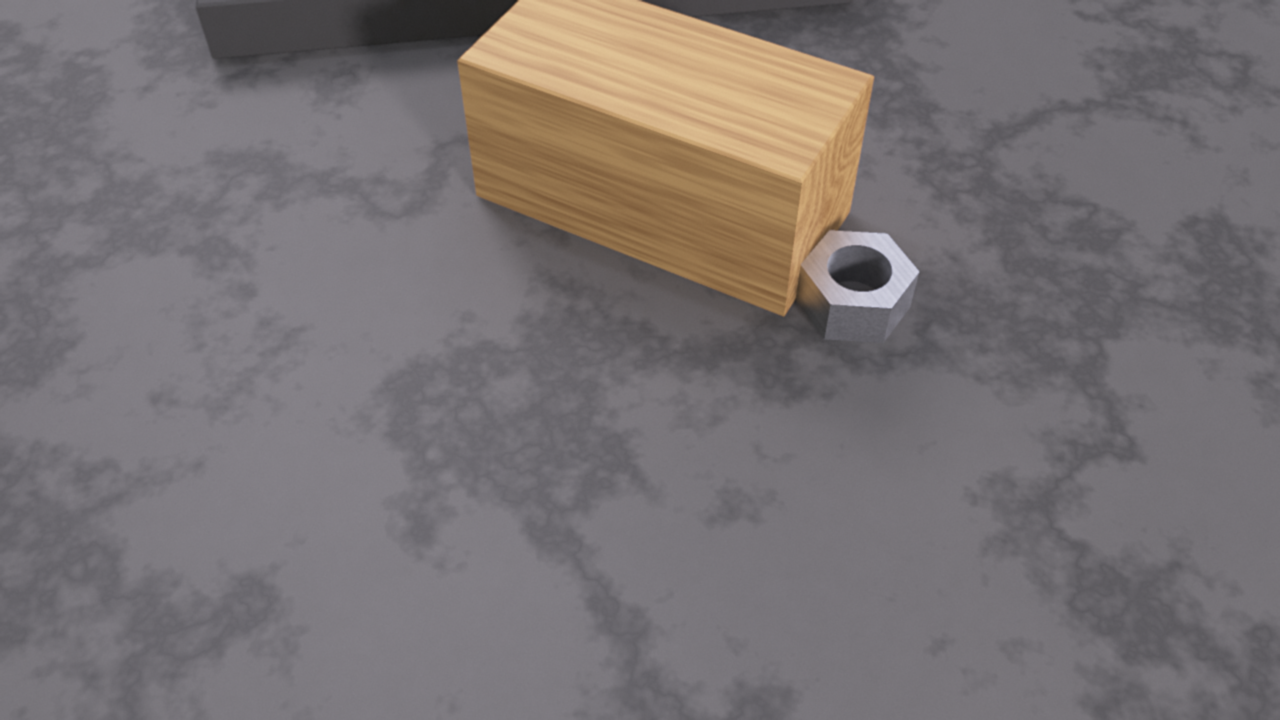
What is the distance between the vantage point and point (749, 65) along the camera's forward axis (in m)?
0.31

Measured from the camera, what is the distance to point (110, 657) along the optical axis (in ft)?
0.84

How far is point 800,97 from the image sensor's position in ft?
0.98

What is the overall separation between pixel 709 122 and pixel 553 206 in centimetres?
5.7

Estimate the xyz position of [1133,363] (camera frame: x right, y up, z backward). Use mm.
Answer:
(123, -1, -307)

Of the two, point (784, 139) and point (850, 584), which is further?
point (784, 139)

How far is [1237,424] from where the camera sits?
0.970ft

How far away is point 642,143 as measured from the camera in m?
0.30

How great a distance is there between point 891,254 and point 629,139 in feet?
0.24

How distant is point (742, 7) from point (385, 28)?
0.373ft

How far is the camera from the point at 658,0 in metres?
0.39

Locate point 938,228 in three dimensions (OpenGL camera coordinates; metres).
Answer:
(0.082, 0.036, -0.338)

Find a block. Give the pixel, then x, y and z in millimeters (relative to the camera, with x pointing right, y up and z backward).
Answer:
[666,139], at (6, 52, -293)

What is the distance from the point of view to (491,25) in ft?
1.28

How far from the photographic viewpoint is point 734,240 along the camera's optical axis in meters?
0.31

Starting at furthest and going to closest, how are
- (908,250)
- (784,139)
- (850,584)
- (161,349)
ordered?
(908,250) → (161,349) → (784,139) → (850,584)

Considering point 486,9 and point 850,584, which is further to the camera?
point 486,9

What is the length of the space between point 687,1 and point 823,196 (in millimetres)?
119
